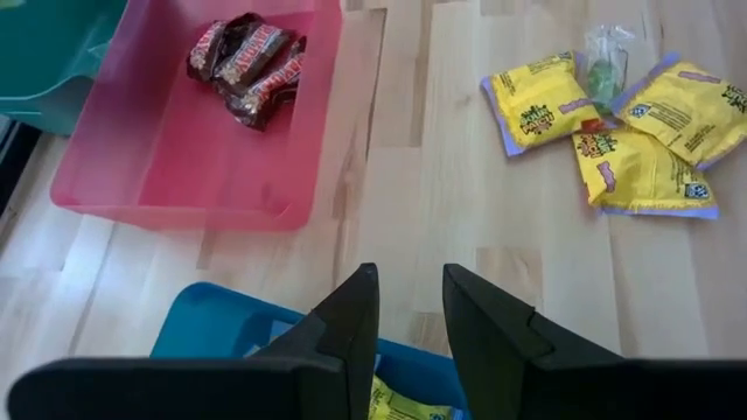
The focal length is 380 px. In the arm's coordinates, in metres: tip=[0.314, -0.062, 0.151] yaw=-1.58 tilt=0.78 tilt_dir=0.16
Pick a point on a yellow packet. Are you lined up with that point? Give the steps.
Yellow packet: at (403, 403)
Going straight down, the gripper lands at: (431, 336)
Gap right in the picture ~ -0.018 m
Gap up in the picture ~ -0.039 m
Picture right, in the arm's axes = (cos(yaw), sin(yaw)) = (cos(-1.58), sin(-1.58)) = (-0.009, -1.000)
Picture up, in the arm's axes = (-sin(yaw), cos(yaw)) = (1.000, -0.009)
Move = gap right * picture right + gap up * picture up = -0.018 * (-0.009, -1.000) + (-0.039) * (1.000, -0.009) = (-0.039, 0.018) m
New position = tip + move = (0.314, -0.062) + (-0.039, 0.018) = (0.275, -0.044) m
Length of the move = sqrt((-0.039)**2 + 0.018**2) = 0.043 m
Lined up (within 0.02 m)? 0.043 >= 0.02, so no
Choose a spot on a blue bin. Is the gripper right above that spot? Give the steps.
Blue bin: at (211, 333)
Going straight down, the gripper lands at: (431, 336)
Gap right in the picture ~ -0.143 m
Gap up in the picture ~ 0.001 m
Picture right, in the arm's axes = (cos(yaw), sin(yaw)) = (cos(-1.58), sin(-1.58)) = (-0.009, -1.000)
Picture up, in the arm's axes = (-sin(yaw), cos(yaw)) = (1.000, -0.009)
Move = gap right * picture right + gap up * picture up = -0.143 * (-0.009, -1.000) + 0.001 * (1.000, -0.009) = (0.002, 0.143) m
New position = tip + move = (0.314, -0.062) + (0.002, 0.143) = (0.316, 0.081) m
Length of the move = sqrt(0.002**2 + 0.143**2) = 0.143 m
Lined up (within 0.02 m)? 0.143 >= 0.02, so no
